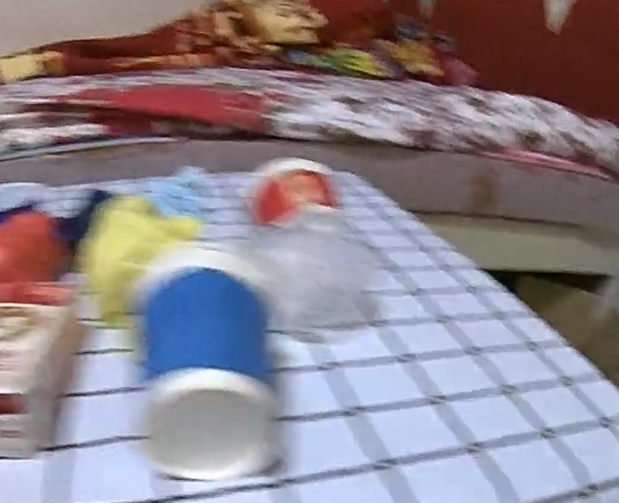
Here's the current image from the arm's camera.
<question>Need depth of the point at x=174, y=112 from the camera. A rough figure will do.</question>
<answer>Close to 67 centimeters.</answer>
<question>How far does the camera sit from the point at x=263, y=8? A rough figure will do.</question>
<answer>Approximately 153 centimeters.</answer>
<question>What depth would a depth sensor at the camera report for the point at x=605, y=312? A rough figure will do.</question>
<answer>Estimated at 107 centimeters.</answer>
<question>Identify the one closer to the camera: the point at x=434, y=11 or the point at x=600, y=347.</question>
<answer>The point at x=600, y=347, it seems.</answer>
